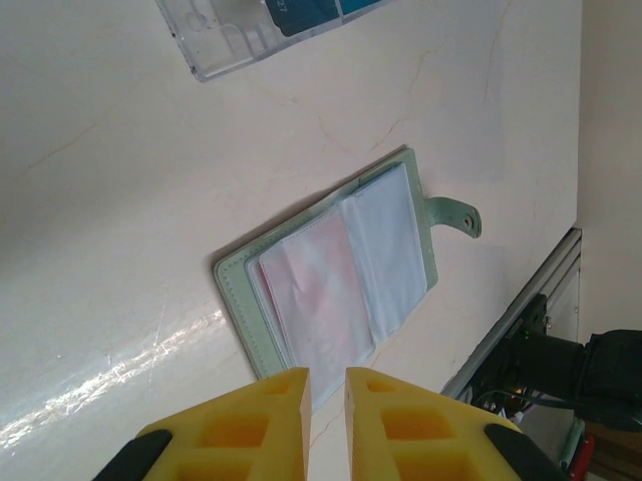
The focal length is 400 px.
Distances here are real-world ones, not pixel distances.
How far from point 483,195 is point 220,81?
268mm

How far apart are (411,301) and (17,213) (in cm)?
22.9

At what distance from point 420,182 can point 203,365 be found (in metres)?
0.187

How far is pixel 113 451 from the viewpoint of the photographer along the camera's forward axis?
5.74 inches

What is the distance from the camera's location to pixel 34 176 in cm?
12.0

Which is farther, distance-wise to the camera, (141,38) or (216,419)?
(141,38)

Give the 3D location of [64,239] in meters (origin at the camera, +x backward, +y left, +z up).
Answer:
(-0.128, 0.084, 0.000)

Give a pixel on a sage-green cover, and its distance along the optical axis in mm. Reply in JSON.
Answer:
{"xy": [233, 290], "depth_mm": 173}

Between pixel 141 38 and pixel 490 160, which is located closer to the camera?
pixel 141 38

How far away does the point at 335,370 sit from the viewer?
8.88 inches

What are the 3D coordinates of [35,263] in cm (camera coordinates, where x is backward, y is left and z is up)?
(-12.3, 9.0, -0.7)

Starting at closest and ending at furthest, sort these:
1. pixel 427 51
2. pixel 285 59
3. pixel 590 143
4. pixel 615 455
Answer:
pixel 285 59 → pixel 427 51 → pixel 590 143 → pixel 615 455

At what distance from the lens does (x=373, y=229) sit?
0.778 ft

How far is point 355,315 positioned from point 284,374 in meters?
0.151

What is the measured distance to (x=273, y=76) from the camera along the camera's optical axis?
17.9 cm

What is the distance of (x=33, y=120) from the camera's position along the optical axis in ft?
0.388

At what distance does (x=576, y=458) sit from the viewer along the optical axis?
2.282 feet

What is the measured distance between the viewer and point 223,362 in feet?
0.577
